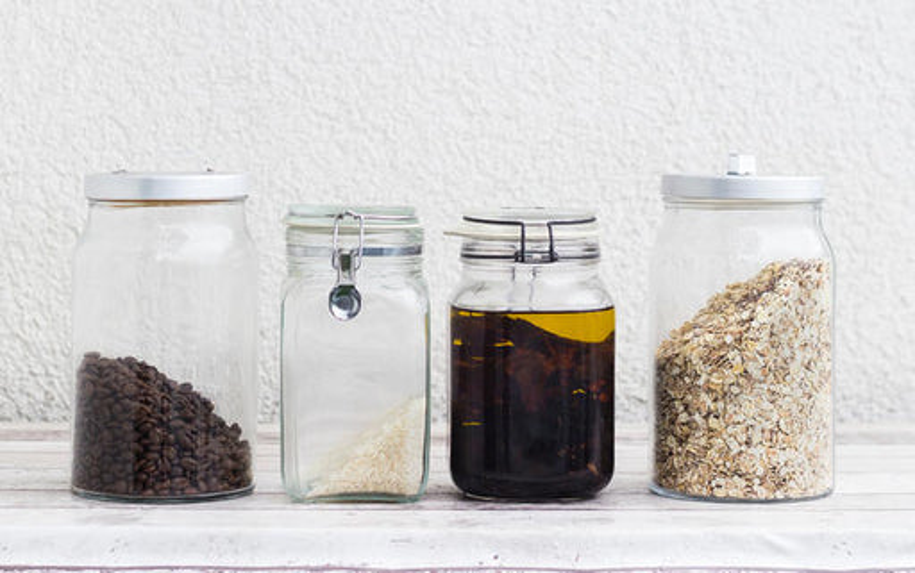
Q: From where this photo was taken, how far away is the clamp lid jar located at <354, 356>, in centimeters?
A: 135.9 centimeters
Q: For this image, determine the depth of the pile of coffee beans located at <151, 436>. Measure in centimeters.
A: 134.3 centimeters
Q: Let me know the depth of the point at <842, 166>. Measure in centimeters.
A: 172.2 centimeters
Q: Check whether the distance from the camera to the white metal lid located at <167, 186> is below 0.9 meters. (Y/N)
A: N
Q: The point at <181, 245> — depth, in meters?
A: 1.375 meters
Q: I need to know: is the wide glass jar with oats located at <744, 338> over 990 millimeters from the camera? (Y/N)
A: Y
